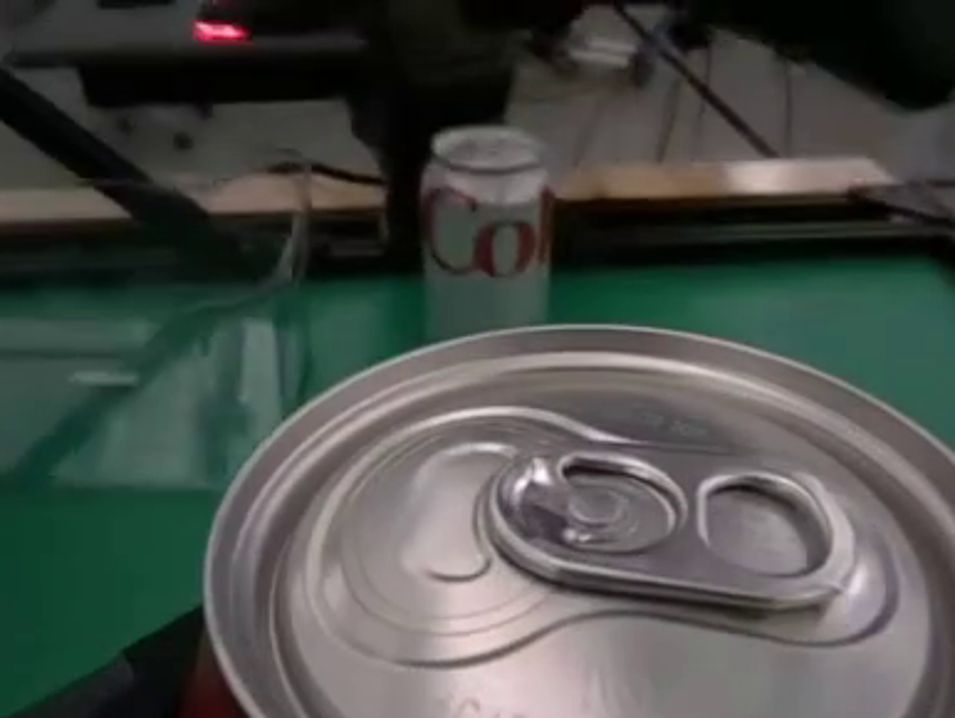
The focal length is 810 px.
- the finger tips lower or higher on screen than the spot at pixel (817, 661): higher
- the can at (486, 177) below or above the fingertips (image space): above
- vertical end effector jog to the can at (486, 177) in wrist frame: 4 centimeters up
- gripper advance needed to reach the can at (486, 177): 30 centimeters
